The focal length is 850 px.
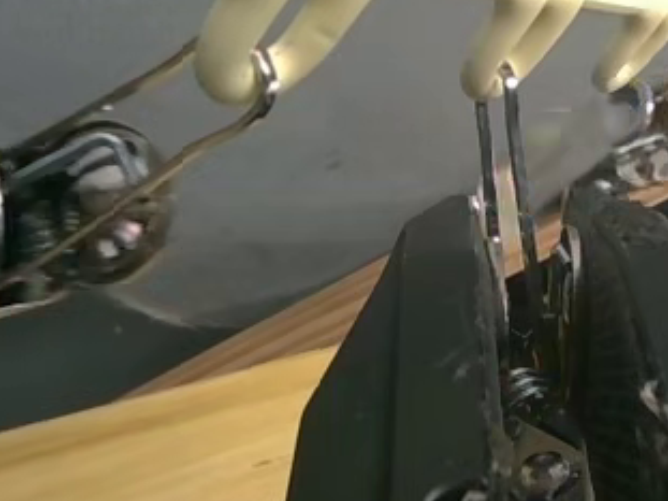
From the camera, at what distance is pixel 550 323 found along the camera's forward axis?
0.089 meters

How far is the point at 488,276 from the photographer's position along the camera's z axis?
0.257 ft

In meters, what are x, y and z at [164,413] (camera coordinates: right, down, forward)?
(-0.069, 0.065, 0.369)

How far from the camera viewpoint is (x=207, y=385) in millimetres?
394

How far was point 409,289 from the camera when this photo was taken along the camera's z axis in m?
0.076

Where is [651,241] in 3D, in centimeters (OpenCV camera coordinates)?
(3.0, -0.1, 7.8)

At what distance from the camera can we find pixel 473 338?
69 mm

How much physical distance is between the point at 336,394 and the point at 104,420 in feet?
0.965

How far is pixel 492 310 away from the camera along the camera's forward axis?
0.075 metres

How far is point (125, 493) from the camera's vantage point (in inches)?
13.43

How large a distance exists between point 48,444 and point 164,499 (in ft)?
0.175

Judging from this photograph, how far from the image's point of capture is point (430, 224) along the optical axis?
8.4 cm

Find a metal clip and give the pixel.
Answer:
(505, 192)
